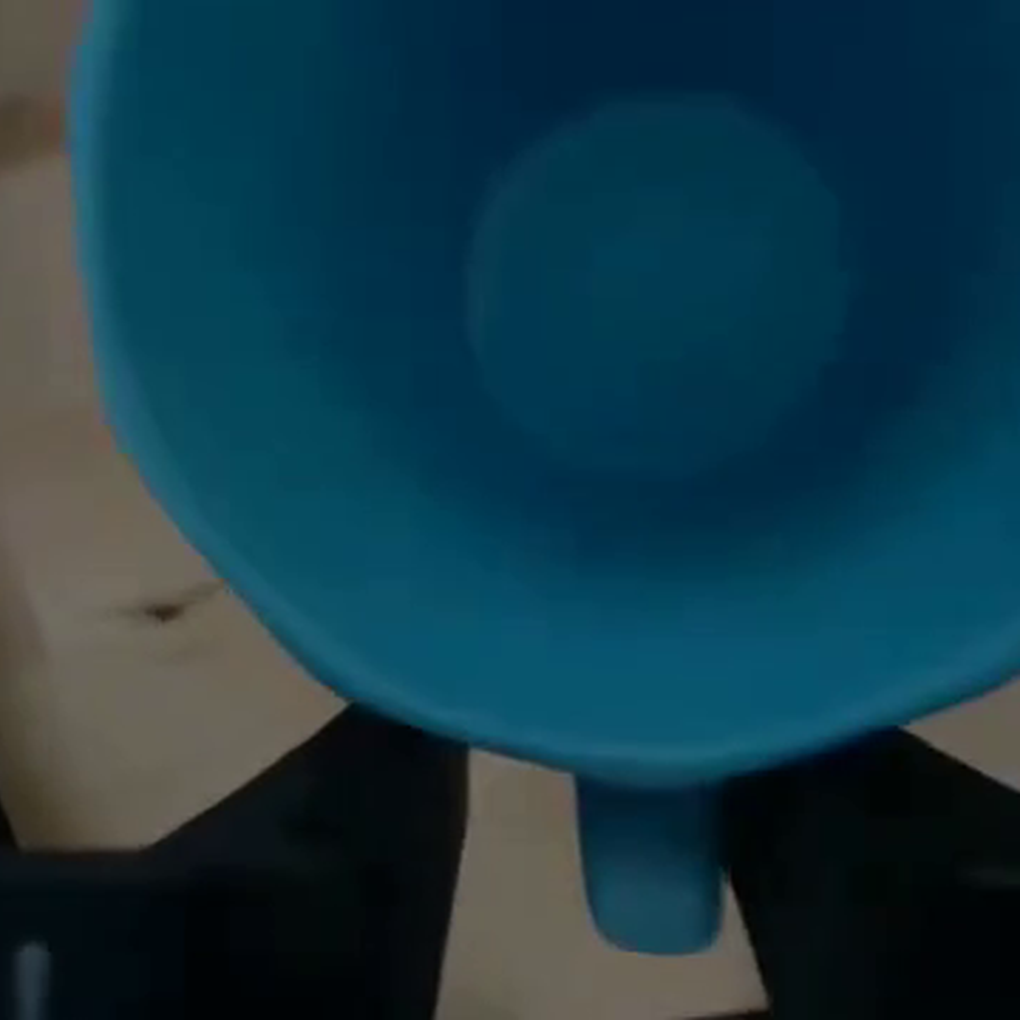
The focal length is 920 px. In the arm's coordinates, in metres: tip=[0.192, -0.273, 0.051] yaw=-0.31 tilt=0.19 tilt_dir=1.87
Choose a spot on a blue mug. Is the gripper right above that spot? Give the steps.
Blue mug: pixel (698, 369)
Spot straight below the gripper: (601, 557)
Offset right in the image ≈ 0.014 m
Offset up in the image ≈ 0.036 m
Image right, in the arm's axes = (cos(yaw), sin(yaw)) = (cos(-0.31), sin(-0.31)) = (0.952, -0.305)
Image up, in the arm's axes = (-sin(yaw), cos(yaw)) = (0.305, 0.952)
Move = offset right × image right + offset up × image up = 0.014 × (0.952, -0.305) + 0.036 × (0.305, 0.952) = (0.024, 0.030) m
New position = tip + move = (0.192, -0.273) + (0.024, 0.030) = (0.216, -0.243) m
Distance to move = √(0.024² + 0.030²) = 0.038 m
Lined up (within 0.02 m)? 0.038 ≥ 0.02, so no
